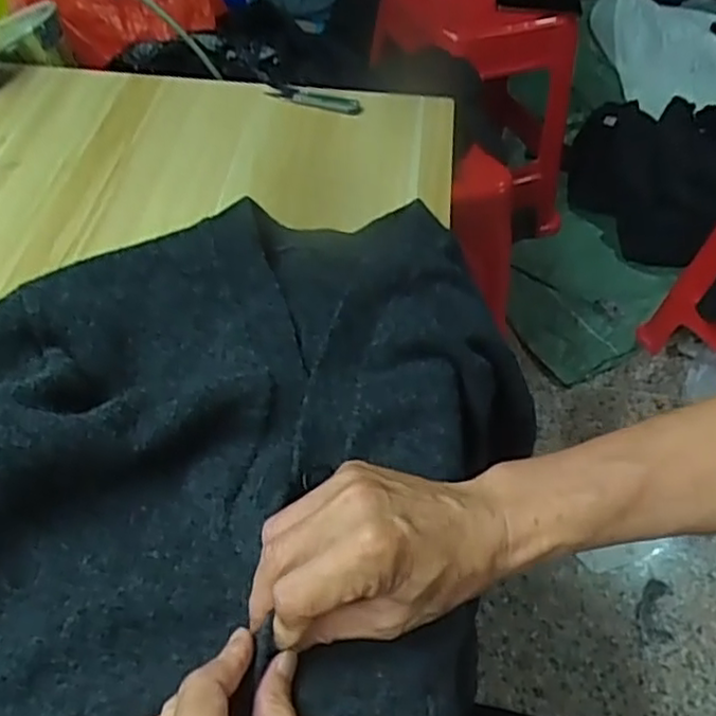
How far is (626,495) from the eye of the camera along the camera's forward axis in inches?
14.45

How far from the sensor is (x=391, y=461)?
17.77 inches

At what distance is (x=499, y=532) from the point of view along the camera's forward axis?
36.8 cm

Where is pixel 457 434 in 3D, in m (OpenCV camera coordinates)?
(0.064, 0.050, 0.467)

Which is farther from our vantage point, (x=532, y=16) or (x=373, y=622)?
(x=532, y=16)

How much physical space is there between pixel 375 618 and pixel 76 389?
0.227m

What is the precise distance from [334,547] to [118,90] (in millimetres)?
580

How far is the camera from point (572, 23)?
1.355 m

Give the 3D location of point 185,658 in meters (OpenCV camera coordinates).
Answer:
(-0.089, 0.156, 0.374)

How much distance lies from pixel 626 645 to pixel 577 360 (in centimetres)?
56.3

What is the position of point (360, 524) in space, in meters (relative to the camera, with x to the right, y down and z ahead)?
(0.001, 0.077, 0.333)

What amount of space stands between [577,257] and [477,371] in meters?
1.179

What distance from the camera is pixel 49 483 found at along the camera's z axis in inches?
15.49

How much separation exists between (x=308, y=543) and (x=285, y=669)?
6.5 cm

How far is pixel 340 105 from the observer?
0.731m

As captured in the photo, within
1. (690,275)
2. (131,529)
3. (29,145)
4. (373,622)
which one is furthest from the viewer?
(690,275)

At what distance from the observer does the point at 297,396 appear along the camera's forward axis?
1.539 ft

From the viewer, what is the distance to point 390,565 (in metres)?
0.329

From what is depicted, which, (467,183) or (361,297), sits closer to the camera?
(361,297)

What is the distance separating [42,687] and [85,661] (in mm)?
22

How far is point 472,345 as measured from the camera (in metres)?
0.520

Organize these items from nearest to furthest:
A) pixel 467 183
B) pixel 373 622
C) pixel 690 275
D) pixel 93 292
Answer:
pixel 373 622
pixel 93 292
pixel 467 183
pixel 690 275

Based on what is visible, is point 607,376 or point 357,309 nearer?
point 357,309
